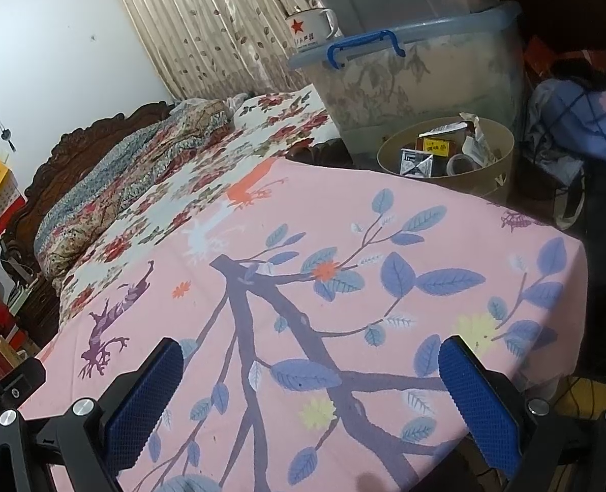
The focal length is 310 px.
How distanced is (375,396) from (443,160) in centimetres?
33.2

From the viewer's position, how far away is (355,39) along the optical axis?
45.6 cm

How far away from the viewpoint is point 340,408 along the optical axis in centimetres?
18.4

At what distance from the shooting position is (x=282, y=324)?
10.42 inches

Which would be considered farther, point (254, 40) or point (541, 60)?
point (254, 40)

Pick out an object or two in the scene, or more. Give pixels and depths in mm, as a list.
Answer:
- white enamel mug (310, 30): 547 mm
- trash bin (496, 168): 337 mm

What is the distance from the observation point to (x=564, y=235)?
19.7cm

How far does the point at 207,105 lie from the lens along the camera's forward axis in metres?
1.537

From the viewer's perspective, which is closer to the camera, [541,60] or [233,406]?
[233,406]

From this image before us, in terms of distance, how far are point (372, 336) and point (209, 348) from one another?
15.5 centimetres

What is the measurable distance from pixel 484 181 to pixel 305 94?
44.55 inches

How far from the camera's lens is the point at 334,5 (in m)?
0.516

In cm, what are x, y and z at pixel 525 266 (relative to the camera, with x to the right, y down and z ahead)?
(17.2, 1.4, 19.8)

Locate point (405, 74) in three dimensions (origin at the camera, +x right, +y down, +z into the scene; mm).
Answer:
(183, -311, 483)

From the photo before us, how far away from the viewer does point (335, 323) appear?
0.243 m

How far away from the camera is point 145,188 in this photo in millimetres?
1429

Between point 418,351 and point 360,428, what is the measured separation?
0.212ft

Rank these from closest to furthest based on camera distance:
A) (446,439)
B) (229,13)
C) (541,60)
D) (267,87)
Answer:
1. (446,439)
2. (541,60)
3. (229,13)
4. (267,87)
